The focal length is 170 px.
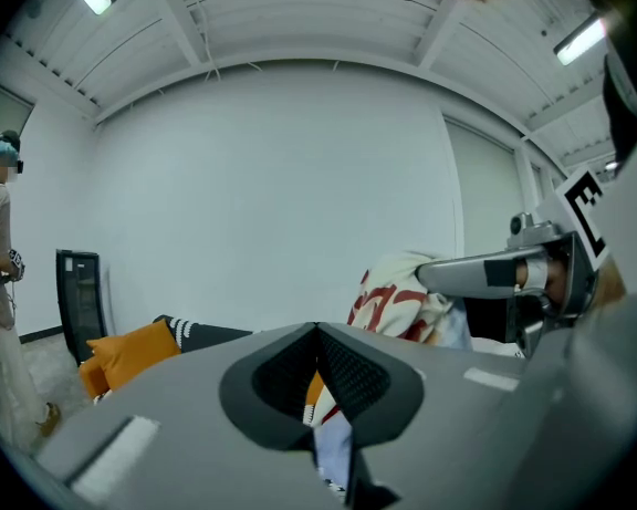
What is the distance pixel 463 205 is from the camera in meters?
1.006

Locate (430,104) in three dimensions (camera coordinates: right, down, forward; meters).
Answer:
(1.004, -1.337, 0.981)

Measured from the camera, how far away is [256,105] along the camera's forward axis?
3.086ft

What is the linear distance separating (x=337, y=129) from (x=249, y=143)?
1.995 ft

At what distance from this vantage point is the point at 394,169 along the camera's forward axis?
0.968 meters

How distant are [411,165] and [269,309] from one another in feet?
4.359

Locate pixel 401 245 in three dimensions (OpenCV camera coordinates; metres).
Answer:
(0.518, -0.058, 0.968)

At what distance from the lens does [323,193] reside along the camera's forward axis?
957 mm

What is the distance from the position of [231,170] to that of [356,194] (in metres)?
0.819

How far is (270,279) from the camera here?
949 mm

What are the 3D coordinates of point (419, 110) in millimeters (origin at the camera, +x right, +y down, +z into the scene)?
(848, -1209, 975)

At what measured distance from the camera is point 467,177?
1.020 metres

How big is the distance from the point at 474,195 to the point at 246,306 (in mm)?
1905

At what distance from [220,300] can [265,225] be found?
0.545 metres

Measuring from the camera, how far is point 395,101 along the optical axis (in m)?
0.967

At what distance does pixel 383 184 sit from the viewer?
3.170 ft

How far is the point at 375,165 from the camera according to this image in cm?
96.5

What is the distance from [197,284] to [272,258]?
537 mm
